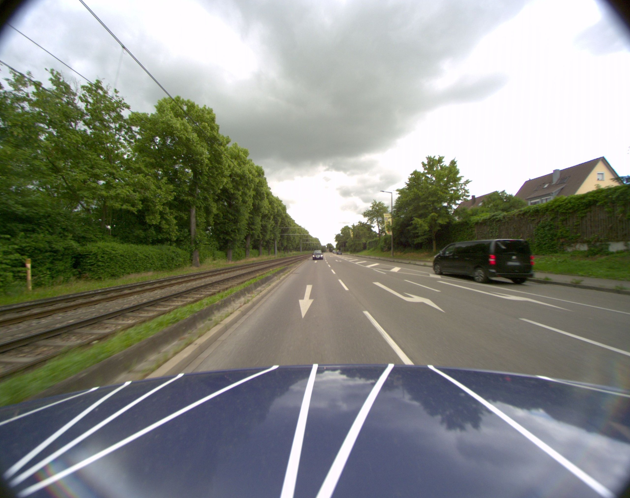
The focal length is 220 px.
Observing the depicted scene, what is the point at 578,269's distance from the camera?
1117cm

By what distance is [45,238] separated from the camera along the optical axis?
1098cm

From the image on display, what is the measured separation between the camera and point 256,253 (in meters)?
42.5

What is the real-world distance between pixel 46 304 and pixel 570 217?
25.8m

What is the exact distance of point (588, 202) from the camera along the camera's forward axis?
1213 centimetres

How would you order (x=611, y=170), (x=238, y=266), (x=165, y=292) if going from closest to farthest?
(x=165, y=292), (x=238, y=266), (x=611, y=170)

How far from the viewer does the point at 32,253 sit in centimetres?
1047

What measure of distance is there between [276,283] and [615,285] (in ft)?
45.3

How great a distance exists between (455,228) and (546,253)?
65.8ft

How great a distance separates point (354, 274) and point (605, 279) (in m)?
11.2

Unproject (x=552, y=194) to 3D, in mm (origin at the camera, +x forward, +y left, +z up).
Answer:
(34115, -36155, 8342)

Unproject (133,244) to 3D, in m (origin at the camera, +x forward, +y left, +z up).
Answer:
(17.00, 13.69, 0.31)

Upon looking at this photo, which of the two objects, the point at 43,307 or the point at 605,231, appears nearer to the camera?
the point at 43,307

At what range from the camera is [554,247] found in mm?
7788

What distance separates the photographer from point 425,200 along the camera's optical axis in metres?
25.6

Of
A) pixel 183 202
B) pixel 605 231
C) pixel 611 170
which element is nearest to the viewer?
pixel 605 231

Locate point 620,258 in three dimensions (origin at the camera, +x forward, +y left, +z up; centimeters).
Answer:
(1091, -1495, -46)

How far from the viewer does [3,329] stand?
5.47 meters

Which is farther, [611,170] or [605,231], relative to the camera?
[611,170]

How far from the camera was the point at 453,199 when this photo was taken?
2337cm

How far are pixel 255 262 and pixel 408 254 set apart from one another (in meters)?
23.4

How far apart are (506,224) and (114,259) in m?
27.6

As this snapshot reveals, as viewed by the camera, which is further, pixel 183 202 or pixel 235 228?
pixel 235 228
